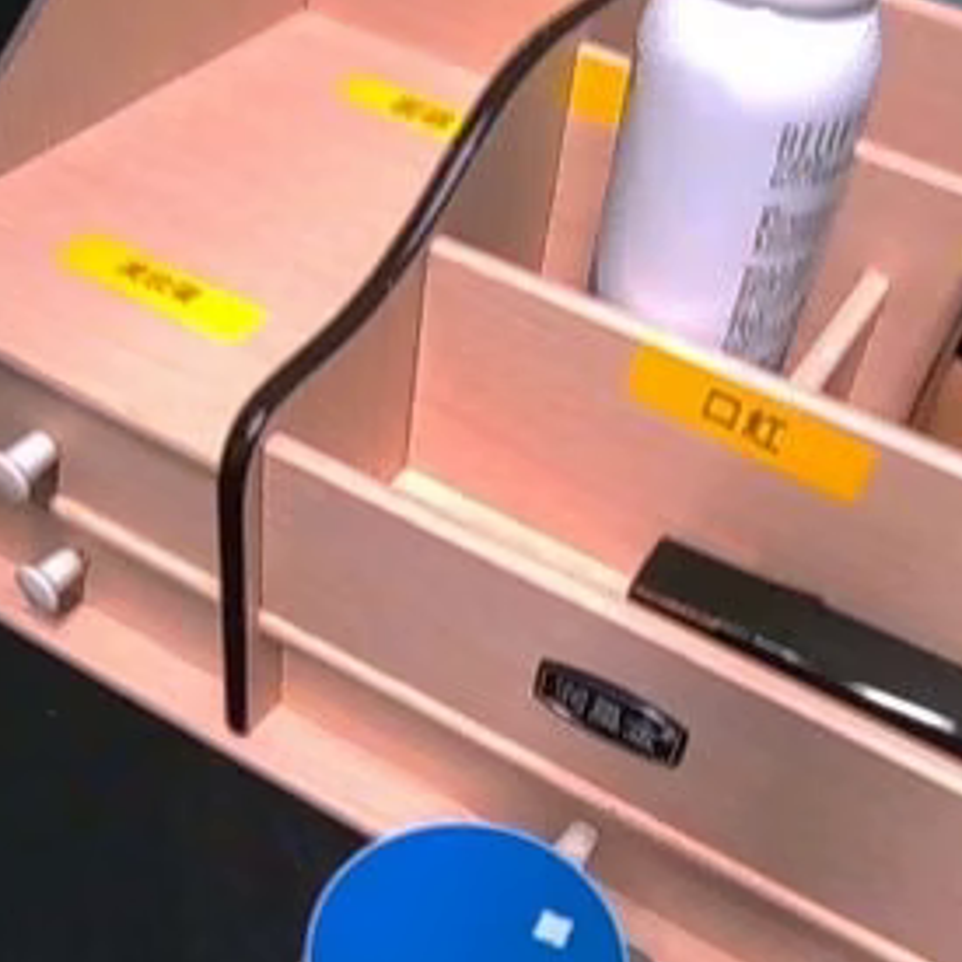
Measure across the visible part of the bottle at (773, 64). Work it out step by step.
Physical size ≈ 4.2 cm
Opposite edges: (641, 24), (868, 94)
Size in pixels = sqrt((868 - 641)^2 + (94 - 24)^2) = 238 px
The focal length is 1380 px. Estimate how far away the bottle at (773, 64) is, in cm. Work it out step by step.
Depth = focal length * physical size / size in pixels = 1380 * 4.2 / 238 = 24.4 cm
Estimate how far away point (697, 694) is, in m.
0.235
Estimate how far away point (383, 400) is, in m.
0.294
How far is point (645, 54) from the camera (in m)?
0.246
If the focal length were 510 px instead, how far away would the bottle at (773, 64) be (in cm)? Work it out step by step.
Depth = focal length * physical size / size in pixels = 510 * 4.2 / 238 = 9.0 cm
